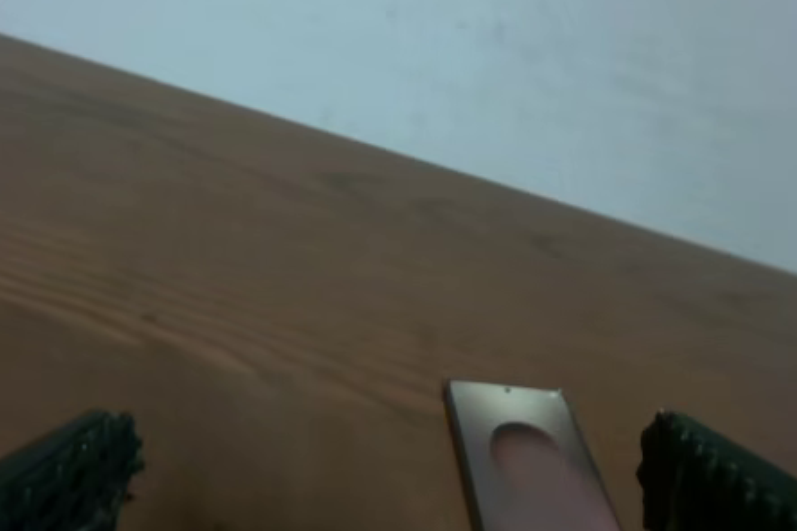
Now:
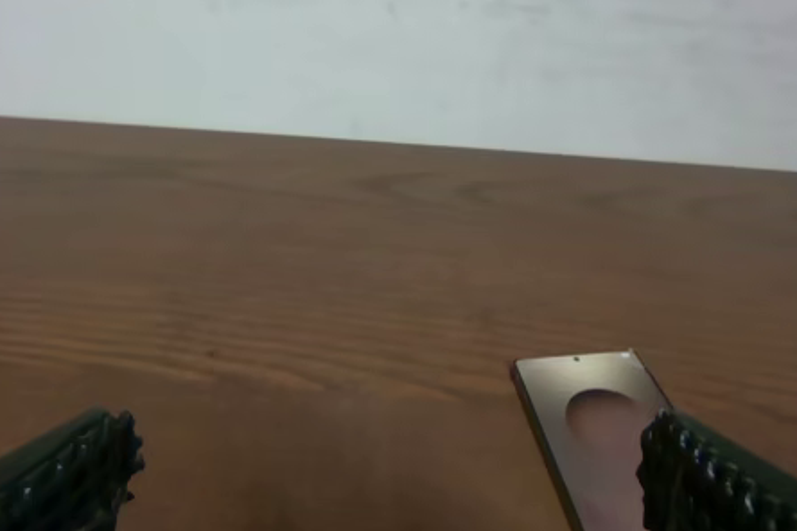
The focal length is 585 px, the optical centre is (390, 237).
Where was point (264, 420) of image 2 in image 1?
[191, 396]
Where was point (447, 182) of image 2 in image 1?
[410, 194]
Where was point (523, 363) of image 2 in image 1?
[456, 384]
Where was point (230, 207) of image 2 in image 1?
[190, 172]
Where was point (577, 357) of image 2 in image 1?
[508, 388]
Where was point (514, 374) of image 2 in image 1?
[446, 393]
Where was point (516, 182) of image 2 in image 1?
[475, 208]
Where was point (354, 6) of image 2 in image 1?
[355, 2]
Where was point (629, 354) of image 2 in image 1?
[557, 394]
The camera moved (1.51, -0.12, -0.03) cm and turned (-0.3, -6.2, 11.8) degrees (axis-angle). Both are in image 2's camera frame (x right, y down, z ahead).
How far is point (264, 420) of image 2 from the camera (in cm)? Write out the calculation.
In image 1: (191, 396)
Lens distortion: small
Without the rotation = (191, 396) rotated by (0.3, 6.2, -11.8) degrees = (294, 418)
Shift in x = 294 - 264 = 30 px
Pixels from centre = 294 - 390 = -96 px
Depth = (focal length * move right - pixels from centre * move ahead) / shift = (585 * 1.51 - (-96) * (-0.03)) / 30 = (883.35 - 2.88) / 30 = 880.47 / 30 = 29.3 cm
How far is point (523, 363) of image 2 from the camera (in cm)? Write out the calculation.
In image 1: (456, 384)
Lens distortion: small
Without the rotation = (456, 384) rotated by (0.3, 6.2, -11.8) degrees = (550, 360)
Shift in x = 550 - 523 = 27 px
Pixels from centre = 550 - 390 = 160 px
Depth = (focal length * move right - pixels from centre * move ahead) / shift = (585 * 1.51 - 160 * (-0.03)) / 27 = (883.35 - (-4.8)) / 27 = 888.15 / 27 = 32.9 cm
